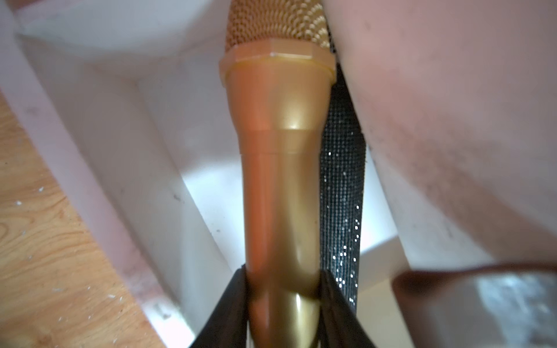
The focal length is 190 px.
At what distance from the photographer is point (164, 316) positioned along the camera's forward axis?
3.64 inches

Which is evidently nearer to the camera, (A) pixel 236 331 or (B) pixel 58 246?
(A) pixel 236 331

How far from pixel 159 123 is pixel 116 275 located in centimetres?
12.5

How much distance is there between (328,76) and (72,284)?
23.9 cm

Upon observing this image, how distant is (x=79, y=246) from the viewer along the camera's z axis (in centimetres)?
15.4

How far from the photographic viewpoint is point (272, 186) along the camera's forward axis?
0.070 m

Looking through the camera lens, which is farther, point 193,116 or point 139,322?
point 139,322

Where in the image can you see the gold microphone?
(280, 180)

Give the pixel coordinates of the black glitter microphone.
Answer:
(342, 196)

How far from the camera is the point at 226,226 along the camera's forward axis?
16.5cm

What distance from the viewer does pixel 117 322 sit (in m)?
0.169

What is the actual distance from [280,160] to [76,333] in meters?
0.239

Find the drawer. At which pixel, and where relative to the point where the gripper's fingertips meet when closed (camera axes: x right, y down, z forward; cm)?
(169,135), offset (-8.4, -7.4, 5.2)

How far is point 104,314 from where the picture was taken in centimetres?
16.6

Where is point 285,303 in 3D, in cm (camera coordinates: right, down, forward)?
(0.2, 4.7, 7.3)

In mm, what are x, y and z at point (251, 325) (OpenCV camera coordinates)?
(-12, 60, 79)

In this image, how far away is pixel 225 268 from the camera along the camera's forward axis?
6.44 inches

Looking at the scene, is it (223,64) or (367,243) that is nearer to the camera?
(223,64)

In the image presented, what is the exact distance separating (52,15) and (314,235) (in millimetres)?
121

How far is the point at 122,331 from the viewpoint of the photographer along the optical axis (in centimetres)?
17.1
